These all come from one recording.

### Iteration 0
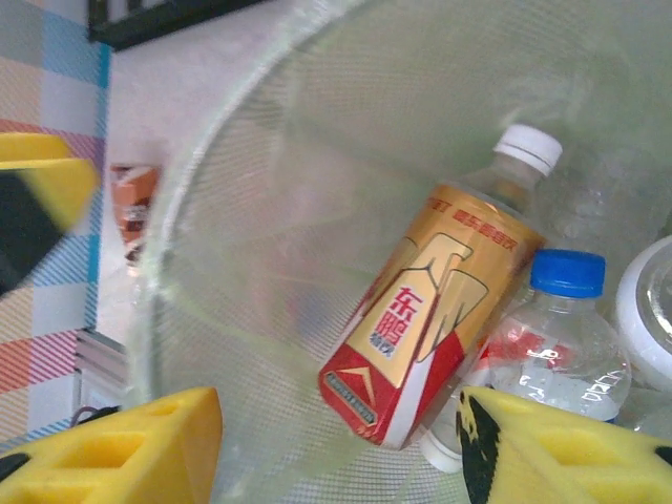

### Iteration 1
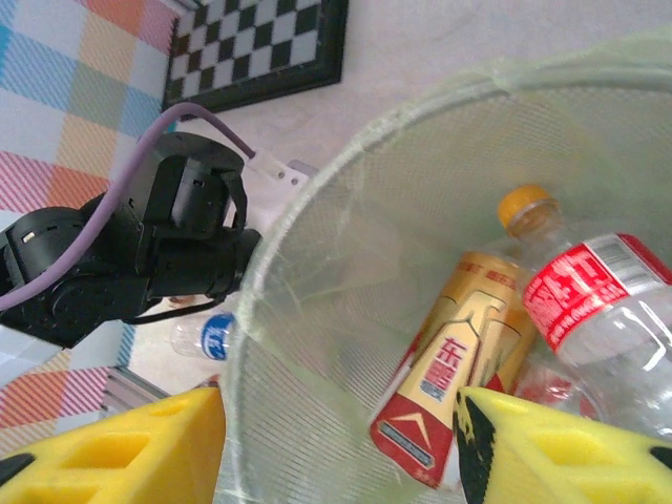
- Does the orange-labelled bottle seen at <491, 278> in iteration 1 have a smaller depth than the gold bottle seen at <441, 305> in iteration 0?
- Nope.
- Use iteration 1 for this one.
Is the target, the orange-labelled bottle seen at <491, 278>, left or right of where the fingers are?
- Right.
